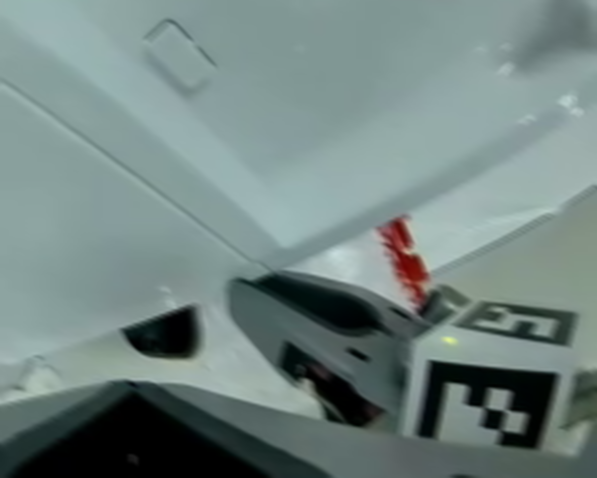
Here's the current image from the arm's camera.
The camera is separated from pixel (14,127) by 92 mm.
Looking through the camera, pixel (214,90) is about 147 mm away.
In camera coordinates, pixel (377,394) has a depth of 196 mm.
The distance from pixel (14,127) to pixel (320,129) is 146 mm.
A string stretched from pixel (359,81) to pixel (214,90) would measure 69 mm.
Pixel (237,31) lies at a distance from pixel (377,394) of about 190 mm.
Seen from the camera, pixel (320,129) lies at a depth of 185 mm.
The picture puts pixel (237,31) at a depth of 128 mm.
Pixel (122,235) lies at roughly 160 mm from the camera.
